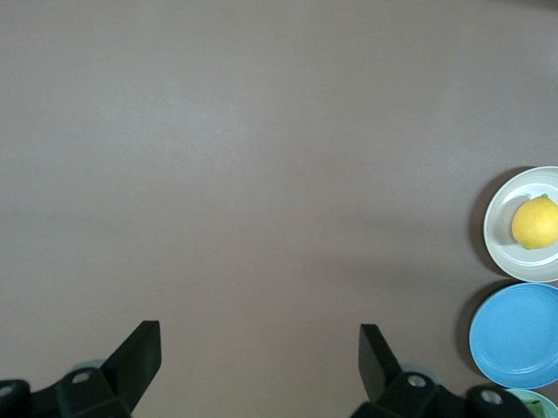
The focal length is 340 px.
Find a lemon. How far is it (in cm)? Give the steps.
Position in the image: (535, 219)
Edge pixels: (534, 198), (534, 248)
Size in pixels = 248 - 198 = 50 px
Actual size: about 7.9 cm
Depth = focal length * actual size / size in pixels = 340 * 7.9 / 50 = 53.7 cm
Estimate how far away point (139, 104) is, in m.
0.573
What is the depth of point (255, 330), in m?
0.622
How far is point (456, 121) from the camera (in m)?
0.564
